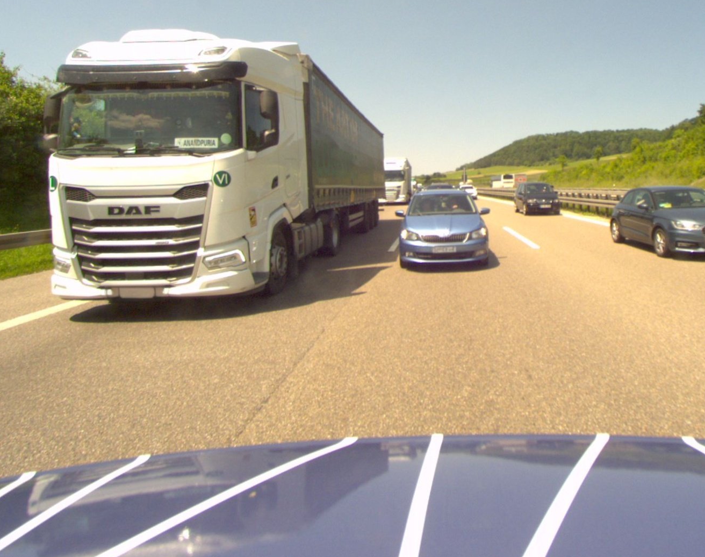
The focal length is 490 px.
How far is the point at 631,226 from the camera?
32.0ft

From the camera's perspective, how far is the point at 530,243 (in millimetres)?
12716

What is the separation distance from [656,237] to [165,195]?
28.2ft

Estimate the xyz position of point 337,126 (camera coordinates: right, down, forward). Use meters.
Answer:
(-0.31, -3.62, 11.50)

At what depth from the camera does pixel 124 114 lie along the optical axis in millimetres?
7652

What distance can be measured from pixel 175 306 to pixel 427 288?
3.67 meters

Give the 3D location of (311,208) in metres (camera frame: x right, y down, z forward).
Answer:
(-0.69, -1.32, 9.30)

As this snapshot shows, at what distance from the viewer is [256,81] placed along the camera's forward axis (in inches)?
258

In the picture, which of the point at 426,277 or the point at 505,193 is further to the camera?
the point at 505,193

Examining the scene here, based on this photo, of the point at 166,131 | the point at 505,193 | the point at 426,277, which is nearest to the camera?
the point at 166,131

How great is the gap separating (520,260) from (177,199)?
22.9 ft

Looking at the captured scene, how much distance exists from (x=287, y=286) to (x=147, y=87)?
11.7 ft

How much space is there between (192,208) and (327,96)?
5.64 m

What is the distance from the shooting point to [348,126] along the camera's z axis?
13.0 m

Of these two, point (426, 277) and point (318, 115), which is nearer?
point (426, 277)

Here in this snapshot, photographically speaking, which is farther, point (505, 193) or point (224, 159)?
point (505, 193)

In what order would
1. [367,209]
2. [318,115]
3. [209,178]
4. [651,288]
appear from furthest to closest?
1. [367,209]
2. [318,115]
3. [651,288]
4. [209,178]

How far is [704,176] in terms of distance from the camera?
5167cm

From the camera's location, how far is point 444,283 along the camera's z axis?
26.9 feet

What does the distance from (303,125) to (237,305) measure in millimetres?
3814

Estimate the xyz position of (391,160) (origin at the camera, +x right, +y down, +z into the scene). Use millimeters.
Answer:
(3589, -10252, 41845)

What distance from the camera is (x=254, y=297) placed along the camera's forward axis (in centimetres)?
670

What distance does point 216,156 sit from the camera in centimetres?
598
